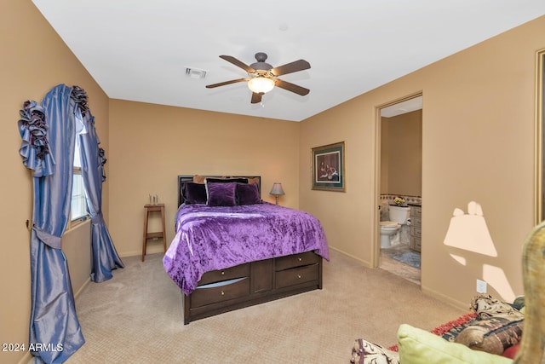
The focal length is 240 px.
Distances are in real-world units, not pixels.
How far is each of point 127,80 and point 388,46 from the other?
320 cm

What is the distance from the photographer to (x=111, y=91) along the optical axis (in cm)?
366

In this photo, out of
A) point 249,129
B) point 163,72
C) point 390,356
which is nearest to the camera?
point 390,356

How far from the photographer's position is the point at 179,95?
3730 mm

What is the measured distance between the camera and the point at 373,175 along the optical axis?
354cm

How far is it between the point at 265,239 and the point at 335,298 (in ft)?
3.43

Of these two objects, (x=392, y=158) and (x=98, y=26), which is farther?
(x=392, y=158)

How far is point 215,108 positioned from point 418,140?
4000 mm

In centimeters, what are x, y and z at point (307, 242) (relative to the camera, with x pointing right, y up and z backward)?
(40, -69, -276)

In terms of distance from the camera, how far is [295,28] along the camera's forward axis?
6.87ft

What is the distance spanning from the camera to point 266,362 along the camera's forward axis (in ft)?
5.73

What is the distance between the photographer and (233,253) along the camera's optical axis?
2389mm

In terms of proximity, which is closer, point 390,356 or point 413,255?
point 390,356

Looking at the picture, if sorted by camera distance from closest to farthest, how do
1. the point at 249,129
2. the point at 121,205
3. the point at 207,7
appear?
1. the point at 207,7
2. the point at 121,205
3. the point at 249,129

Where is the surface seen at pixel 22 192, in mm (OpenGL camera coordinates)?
(-1739, -71, -1676)

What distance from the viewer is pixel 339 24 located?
6.72ft

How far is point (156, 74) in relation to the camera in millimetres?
3021

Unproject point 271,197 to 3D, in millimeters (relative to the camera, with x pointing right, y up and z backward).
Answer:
(-28, -330, -5188)

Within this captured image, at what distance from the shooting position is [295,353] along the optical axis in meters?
1.84

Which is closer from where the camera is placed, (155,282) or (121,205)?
(155,282)

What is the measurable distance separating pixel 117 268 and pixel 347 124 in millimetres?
4163

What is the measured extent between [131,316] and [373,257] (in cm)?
311

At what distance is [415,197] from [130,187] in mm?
5327
